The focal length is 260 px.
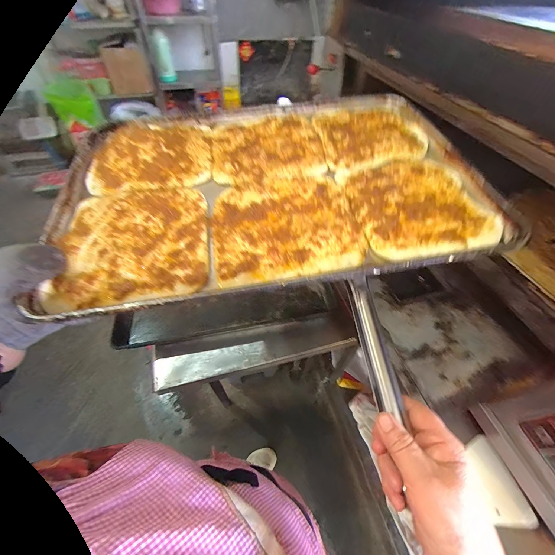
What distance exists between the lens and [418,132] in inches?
18.94

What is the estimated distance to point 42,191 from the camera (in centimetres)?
202.5

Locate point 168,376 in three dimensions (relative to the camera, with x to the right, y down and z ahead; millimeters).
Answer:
(-270, 246, 649)

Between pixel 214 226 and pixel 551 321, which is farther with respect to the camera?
pixel 551 321

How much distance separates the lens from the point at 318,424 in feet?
4.141

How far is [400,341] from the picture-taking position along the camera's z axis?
496mm

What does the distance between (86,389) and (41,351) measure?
30.7 centimetres

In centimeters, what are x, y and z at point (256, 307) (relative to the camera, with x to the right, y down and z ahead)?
(-6.5, 9.1, 79.8)

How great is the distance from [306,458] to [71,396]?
1.186 m

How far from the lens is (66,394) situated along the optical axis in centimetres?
128.0

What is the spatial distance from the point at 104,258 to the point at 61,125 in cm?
220.2

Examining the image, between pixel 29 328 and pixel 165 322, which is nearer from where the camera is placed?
pixel 29 328

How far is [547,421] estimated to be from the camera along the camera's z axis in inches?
18.39

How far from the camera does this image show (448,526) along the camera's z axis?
183 millimetres

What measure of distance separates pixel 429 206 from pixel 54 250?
468 millimetres

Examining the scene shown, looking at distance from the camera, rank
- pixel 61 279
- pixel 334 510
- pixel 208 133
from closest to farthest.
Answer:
pixel 61 279, pixel 208 133, pixel 334 510

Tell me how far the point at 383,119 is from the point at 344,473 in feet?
4.395

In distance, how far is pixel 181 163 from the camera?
0.436 meters

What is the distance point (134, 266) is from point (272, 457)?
112.1 cm

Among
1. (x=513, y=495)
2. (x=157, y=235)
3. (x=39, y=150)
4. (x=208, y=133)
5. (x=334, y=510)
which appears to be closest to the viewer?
(x=157, y=235)

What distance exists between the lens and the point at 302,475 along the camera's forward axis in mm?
1206

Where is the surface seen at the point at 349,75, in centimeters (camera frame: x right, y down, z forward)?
(24.1, -67.8, 87.3)
